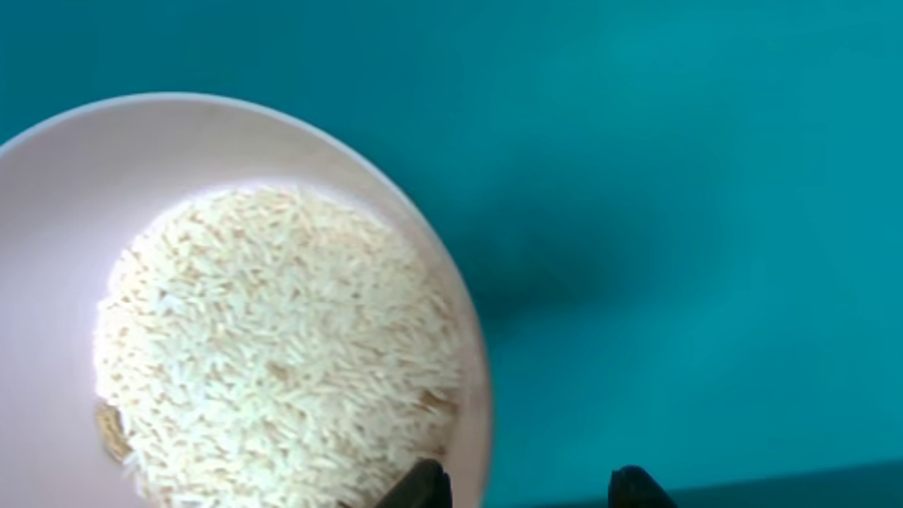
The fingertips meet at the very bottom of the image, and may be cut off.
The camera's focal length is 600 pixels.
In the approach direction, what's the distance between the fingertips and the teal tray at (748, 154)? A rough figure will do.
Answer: approximately 3 inches
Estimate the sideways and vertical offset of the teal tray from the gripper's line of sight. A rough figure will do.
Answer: 2 inches to the right / 1 inch up
